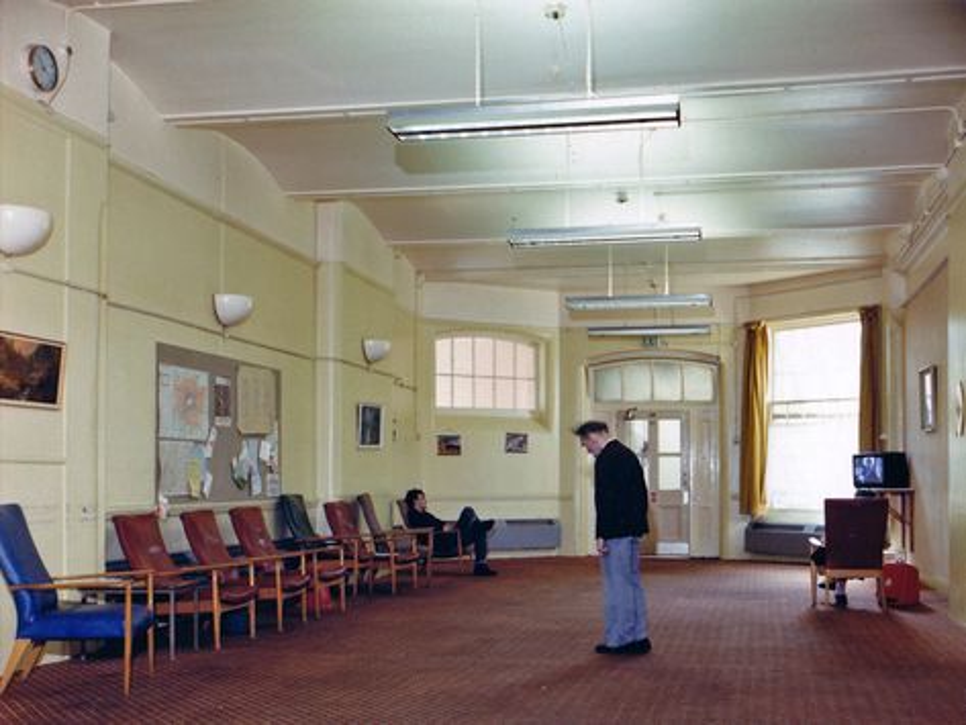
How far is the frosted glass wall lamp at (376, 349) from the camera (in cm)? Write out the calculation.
Edge pixels: (361, 349), (391, 349)
Actual size ≈ 30.0 cm
Size in pixels = 391 − 361 = 30 px
Focal length ≈ 1230 px
Distance from the camera = focal length × actual size ÷ size in pixels = 1230 × 30.0 ÷ 30 = 1230.0 cm
